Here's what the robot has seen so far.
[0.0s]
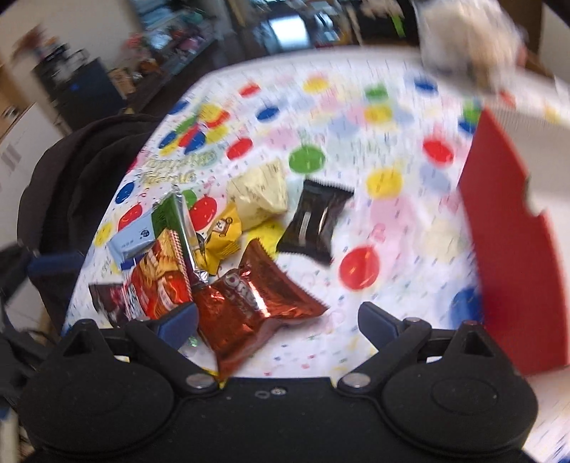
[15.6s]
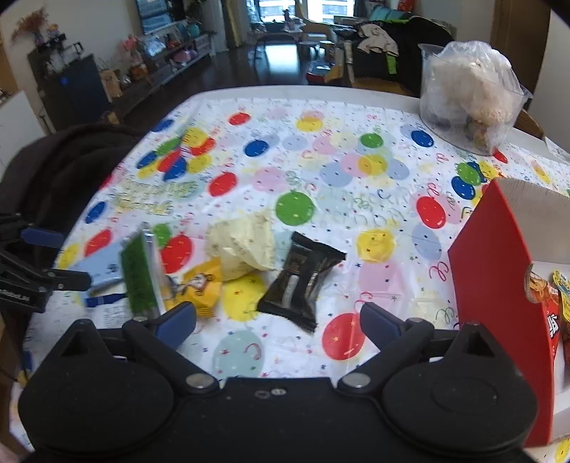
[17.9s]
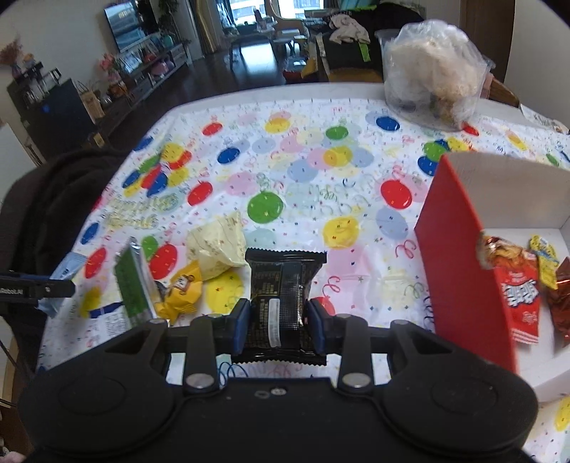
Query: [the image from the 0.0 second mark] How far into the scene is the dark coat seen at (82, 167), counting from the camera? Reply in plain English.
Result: From the look of it, the dark coat seen at (82, 167) is 406 mm from the camera.
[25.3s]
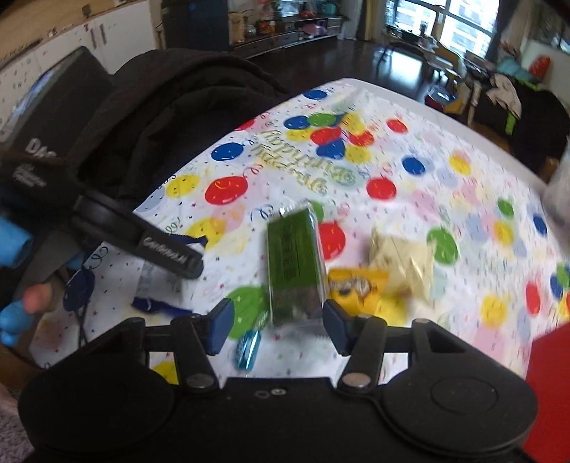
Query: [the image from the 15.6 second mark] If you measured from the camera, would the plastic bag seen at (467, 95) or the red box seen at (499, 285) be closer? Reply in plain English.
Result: Of the plastic bag seen at (467, 95) and the red box seen at (499, 285), the lower depth value goes to the red box.
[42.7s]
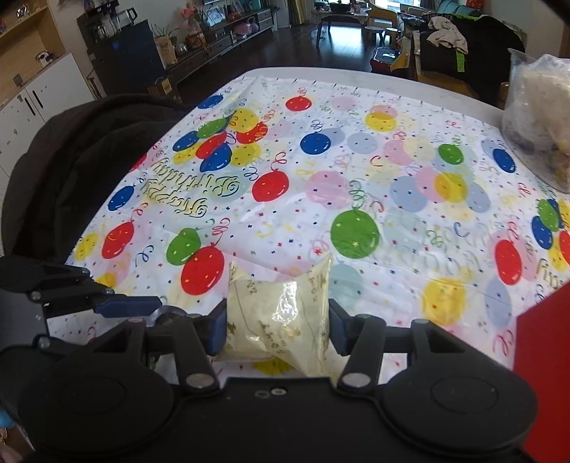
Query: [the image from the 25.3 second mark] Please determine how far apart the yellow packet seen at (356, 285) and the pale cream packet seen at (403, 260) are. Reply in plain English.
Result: The vector from the yellow packet seen at (356, 285) to the pale cream packet seen at (403, 260) has a length of 45 mm.
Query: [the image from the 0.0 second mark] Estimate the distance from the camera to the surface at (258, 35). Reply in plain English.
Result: The surface at (258, 35) is at a depth of 2894 mm.
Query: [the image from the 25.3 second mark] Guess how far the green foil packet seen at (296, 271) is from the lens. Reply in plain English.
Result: The camera's distance to the green foil packet seen at (296, 271) comes out to 210 mm.
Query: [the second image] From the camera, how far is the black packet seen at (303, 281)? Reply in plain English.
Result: Relative to the camera, the black packet seen at (303, 281) sits at a depth of 217 mm.
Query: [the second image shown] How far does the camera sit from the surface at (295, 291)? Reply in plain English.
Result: Looking through the camera, the surface at (295, 291) is about 216 mm away.
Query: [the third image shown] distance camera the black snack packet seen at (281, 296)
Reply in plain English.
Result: From the lens, the black snack packet seen at (281, 296) is about 136 mm away.
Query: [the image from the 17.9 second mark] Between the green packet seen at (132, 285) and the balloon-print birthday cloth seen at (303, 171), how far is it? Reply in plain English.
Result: The Euclidean distance from the balloon-print birthday cloth seen at (303, 171) to the green packet seen at (132, 285) measures 260 mm.
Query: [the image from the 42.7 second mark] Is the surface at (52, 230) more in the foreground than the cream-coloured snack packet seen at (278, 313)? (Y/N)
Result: N
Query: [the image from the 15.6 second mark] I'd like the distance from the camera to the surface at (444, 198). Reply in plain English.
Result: The surface at (444, 198) appears at a camera distance of 299 mm.
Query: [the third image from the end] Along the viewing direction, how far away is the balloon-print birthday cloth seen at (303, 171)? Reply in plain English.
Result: The distance between the lens and the balloon-print birthday cloth seen at (303, 171) is 356 mm.
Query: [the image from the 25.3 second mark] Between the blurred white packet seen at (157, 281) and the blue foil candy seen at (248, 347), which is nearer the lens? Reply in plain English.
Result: Of the two, the blue foil candy seen at (248, 347) and the blurred white packet seen at (157, 281), the one nearest the camera is the blue foil candy.
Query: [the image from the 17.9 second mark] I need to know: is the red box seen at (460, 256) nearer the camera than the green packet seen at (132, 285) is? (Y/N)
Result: Y
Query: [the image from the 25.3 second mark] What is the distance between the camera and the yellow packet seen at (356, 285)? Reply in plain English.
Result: Looking through the camera, the yellow packet seen at (356, 285) is about 208 mm away.
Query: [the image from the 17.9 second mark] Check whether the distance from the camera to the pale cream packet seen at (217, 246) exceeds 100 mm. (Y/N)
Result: Y
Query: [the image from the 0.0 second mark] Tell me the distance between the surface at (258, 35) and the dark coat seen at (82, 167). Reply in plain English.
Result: The surface at (258, 35) and the dark coat seen at (82, 167) sit about 3727 mm from each other.
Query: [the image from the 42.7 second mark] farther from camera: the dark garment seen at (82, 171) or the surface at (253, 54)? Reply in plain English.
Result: Between the dark garment seen at (82, 171) and the surface at (253, 54), the more distant from the lens is the surface at (253, 54).
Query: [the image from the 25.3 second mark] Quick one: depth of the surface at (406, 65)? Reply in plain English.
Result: Along the camera's viewing axis, the surface at (406, 65) is 2783 mm out.
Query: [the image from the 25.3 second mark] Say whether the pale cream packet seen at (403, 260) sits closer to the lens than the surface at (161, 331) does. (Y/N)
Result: N
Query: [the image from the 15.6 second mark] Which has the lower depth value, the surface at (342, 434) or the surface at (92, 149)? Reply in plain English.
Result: Between the surface at (342, 434) and the surface at (92, 149), the one more in the foreground is the surface at (342, 434).
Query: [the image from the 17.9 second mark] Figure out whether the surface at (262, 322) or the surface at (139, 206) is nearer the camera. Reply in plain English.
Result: Of the surface at (139, 206) and the surface at (262, 322), the lower depth value goes to the surface at (262, 322).
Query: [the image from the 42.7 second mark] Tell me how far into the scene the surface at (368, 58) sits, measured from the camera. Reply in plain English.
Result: The surface at (368, 58) lies at roughly 2216 mm from the camera.
